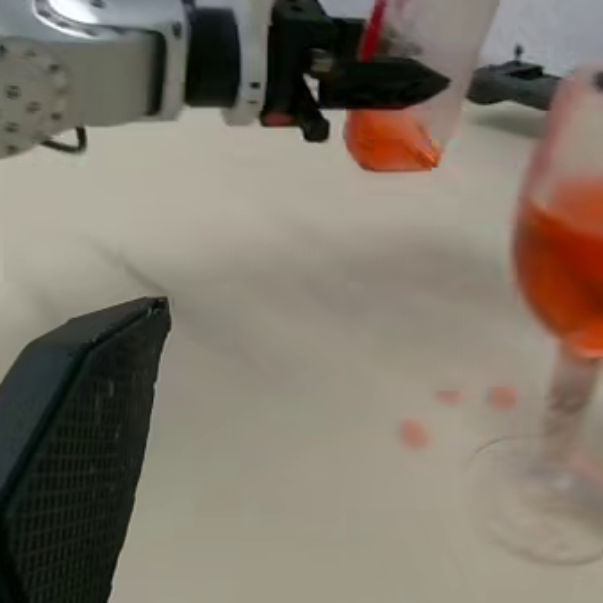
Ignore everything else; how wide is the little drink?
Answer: Close to 5.2 cm.
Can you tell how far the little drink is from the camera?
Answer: 42.0 cm.
